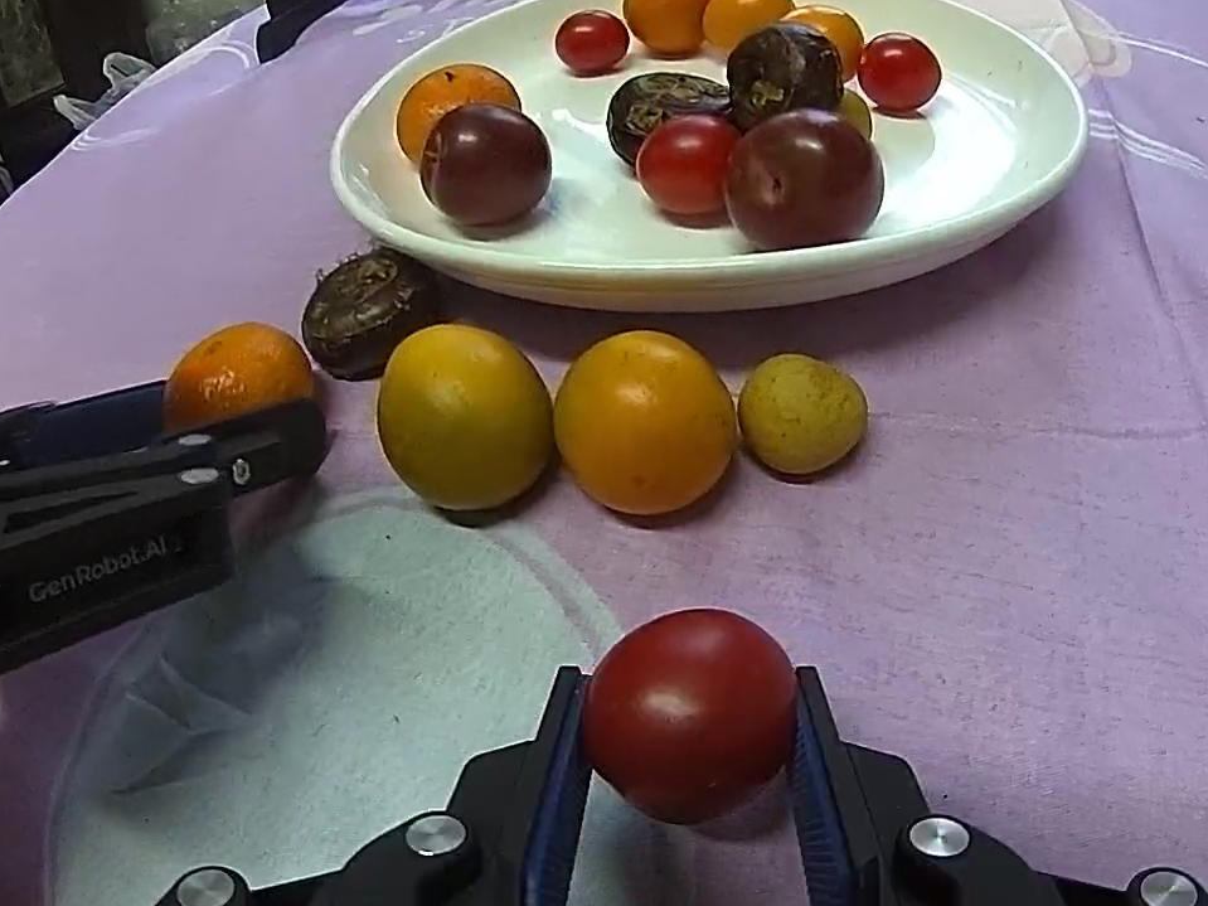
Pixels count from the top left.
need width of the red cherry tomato About 1.2 inches
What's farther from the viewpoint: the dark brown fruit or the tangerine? The dark brown fruit
